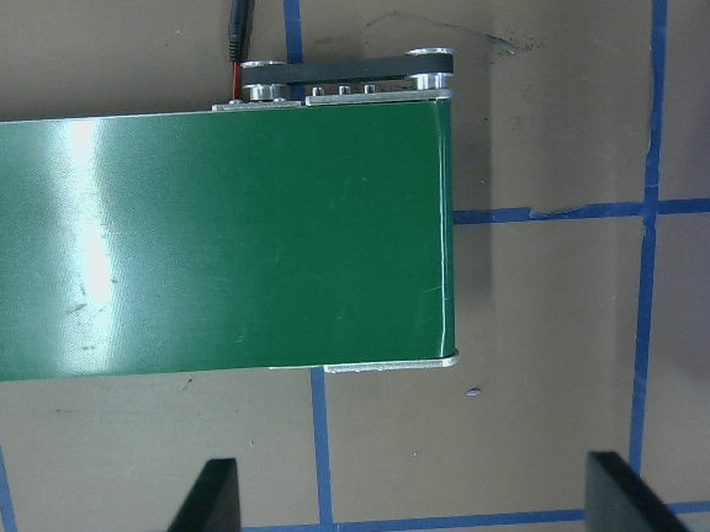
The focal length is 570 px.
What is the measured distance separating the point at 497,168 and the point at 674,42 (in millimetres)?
139

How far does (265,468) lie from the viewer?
433 mm

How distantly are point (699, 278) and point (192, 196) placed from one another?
347 mm

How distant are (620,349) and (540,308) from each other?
0.224ft

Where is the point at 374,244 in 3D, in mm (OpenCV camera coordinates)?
(11, -12, 326)

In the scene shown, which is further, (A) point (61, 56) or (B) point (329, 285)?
(A) point (61, 56)

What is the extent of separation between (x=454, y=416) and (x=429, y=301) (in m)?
0.13

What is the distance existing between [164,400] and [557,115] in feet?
1.12

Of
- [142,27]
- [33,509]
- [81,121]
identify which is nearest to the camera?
[81,121]

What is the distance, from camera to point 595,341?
0.41m

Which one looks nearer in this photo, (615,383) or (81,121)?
(81,121)

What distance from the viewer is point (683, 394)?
0.42 meters

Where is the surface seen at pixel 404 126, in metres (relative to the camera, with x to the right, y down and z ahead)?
(0.027, -0.077, 0.311)

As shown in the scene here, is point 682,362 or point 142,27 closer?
point 142,27

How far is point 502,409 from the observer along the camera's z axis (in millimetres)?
421

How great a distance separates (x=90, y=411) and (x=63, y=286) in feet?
0.43

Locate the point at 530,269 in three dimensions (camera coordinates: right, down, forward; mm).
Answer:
(123, 2, 396)

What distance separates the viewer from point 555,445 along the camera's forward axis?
1.403ft

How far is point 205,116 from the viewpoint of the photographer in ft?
1.03

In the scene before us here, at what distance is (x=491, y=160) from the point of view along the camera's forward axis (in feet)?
1.24

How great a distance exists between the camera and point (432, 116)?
0.31 meters

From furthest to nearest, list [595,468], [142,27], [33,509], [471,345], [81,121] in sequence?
[33,509] → [471,345] → [142,27] → [81,121] → [595,468]

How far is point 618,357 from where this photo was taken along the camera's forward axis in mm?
411
